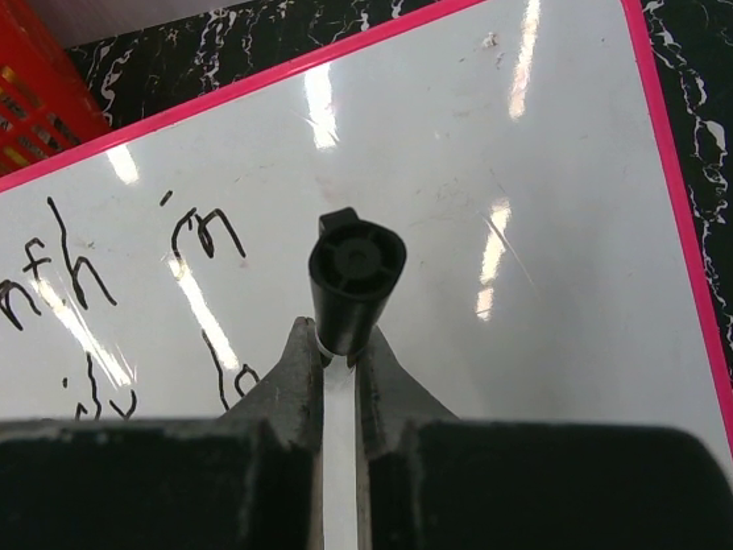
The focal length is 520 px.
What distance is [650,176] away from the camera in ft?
0.623

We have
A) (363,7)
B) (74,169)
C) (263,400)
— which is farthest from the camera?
(363,7)

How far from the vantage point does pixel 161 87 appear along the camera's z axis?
56.1 cm

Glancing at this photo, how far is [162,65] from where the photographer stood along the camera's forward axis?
0.578m

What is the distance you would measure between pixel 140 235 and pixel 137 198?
15 mm

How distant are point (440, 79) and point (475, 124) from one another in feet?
0.069

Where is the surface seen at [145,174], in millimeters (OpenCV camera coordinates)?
(-90, -41, 207)

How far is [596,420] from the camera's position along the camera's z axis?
0.210 m

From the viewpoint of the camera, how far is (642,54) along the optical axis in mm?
183

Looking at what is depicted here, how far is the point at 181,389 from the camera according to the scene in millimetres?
227

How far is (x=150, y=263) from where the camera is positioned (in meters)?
0.215

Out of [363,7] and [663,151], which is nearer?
[663,151]

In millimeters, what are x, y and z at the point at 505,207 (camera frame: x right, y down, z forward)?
(53, -26, 200)

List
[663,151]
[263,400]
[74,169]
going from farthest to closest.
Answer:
[74,169] > [663,151] > [263,400]

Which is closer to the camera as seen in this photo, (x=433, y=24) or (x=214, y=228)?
(x=433, y=24)

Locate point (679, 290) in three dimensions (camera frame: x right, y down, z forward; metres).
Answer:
(0.117, 0.006, 0.196)

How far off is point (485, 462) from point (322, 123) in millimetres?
180

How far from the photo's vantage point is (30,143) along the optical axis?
1.360 ft

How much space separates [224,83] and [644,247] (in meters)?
0.464

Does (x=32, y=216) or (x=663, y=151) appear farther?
(x=32, y=216)

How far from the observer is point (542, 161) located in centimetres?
19.6

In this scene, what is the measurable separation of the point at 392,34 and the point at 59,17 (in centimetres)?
61.3

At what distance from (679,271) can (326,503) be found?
7.05 inches
